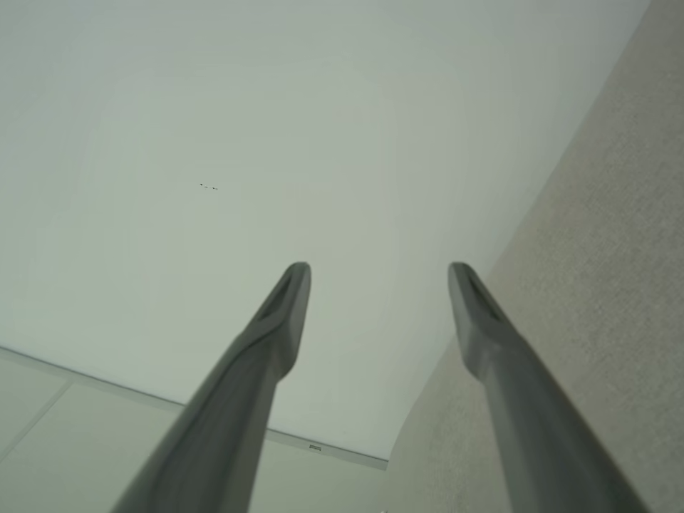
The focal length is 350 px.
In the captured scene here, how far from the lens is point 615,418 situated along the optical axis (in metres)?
0.190

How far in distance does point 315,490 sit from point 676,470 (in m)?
1.079

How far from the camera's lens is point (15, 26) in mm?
586

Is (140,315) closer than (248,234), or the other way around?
(248,234)

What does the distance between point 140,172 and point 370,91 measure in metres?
0.462

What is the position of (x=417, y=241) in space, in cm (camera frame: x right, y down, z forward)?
(14.4, -3.0, 65.2)

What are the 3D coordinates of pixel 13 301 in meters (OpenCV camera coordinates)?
(-0.912, 0.124, 1.019)

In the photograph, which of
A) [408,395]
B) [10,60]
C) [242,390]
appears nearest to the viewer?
[242,390]

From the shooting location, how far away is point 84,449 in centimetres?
83.3

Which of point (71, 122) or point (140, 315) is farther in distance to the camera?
point (140, 315)

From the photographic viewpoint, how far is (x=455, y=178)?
569mm

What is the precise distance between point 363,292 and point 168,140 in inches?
18.31

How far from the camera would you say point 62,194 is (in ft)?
2.529

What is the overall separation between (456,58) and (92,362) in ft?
4.148

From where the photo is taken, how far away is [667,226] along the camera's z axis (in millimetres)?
189

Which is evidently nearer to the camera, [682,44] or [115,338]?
[682,44]

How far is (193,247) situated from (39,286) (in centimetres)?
52.6

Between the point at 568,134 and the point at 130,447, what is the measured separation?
111.8cm

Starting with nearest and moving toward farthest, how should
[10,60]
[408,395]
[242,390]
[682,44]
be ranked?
1. [242,390]
2. [682,44]
3. [10,60]
4. [408,395]

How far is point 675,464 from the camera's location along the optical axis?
5.91 inches

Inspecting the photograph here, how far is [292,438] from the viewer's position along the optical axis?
1118 millimetres

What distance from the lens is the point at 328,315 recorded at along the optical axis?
81.1 centimetres

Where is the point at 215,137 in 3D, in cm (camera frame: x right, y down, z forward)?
(-21.8, -20.7, 62.2)
